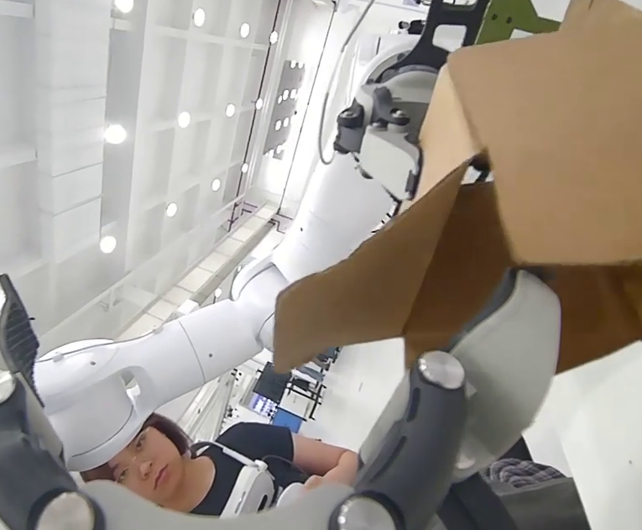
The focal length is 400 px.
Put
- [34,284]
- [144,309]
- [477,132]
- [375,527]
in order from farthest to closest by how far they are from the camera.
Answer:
[144,309]
[34,284]
[477,132]
[375,527]

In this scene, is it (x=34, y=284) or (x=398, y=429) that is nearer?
(x=398, y=429)

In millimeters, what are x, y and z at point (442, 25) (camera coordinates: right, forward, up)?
(79, 268, 157)

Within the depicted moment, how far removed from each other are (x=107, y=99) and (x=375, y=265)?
495.9cm

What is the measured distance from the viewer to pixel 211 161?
5866 millimetres

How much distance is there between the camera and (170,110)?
4.768 meters

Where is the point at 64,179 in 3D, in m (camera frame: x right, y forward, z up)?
(-2.716, 3.757, 0.918)

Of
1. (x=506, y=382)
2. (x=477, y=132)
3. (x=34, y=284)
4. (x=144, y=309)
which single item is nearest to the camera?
(x=506, y=382)

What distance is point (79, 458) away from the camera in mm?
393

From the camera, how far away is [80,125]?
3.727m

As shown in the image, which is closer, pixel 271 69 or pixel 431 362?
pixel 431 362

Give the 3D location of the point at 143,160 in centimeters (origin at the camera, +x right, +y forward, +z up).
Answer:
(-221.6, 464.8, 132.3)

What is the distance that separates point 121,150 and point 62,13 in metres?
1.526

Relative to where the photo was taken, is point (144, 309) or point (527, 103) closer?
point (527, 103)

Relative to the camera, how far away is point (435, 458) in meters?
0.074

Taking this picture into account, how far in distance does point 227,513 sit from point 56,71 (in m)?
4.215

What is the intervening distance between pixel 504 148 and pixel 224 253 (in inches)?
265.57

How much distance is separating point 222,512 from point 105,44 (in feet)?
14.936

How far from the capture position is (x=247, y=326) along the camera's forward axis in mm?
489

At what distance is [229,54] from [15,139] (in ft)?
10.691

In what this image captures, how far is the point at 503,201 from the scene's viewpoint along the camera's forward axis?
105 millimetres

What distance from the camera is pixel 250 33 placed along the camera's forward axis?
5.725m

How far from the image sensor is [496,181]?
10.9 centimetres
